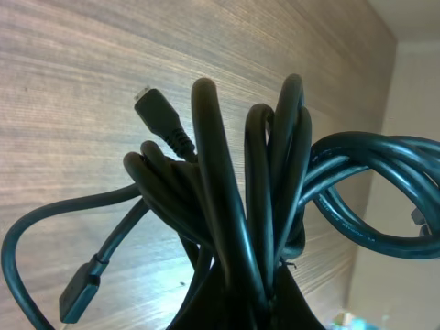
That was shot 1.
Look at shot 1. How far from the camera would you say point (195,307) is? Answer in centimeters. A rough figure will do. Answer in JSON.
{"value_cm": 6}

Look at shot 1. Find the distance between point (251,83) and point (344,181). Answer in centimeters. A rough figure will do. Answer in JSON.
{"value_cm": 40}

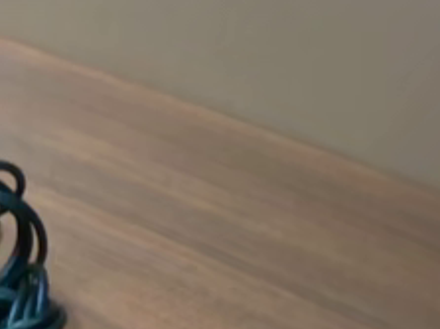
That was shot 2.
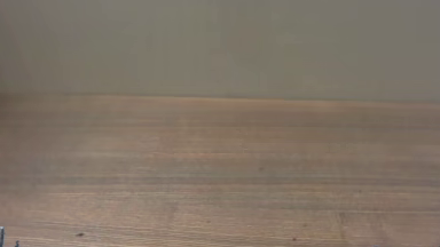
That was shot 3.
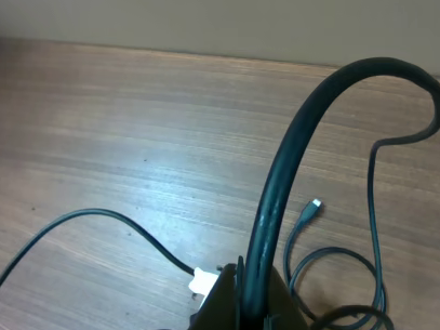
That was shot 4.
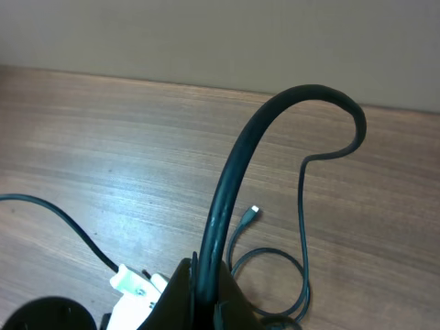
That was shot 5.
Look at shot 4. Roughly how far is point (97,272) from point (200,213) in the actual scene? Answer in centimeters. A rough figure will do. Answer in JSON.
{"value_cm": 17}

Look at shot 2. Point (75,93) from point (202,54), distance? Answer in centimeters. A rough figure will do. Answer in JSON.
{"value_cm": 13}

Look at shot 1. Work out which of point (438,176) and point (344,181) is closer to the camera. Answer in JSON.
{"value": "point (438,176)"}

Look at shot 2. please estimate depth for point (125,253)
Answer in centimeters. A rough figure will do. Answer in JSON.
{"value_cm": 42}

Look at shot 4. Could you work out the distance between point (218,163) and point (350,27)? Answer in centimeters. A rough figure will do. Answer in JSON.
{"value_cm": 26}

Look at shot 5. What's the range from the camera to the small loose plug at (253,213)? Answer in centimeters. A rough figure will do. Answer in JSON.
{"value_cm": 46}

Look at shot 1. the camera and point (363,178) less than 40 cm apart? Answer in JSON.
{"value": false}

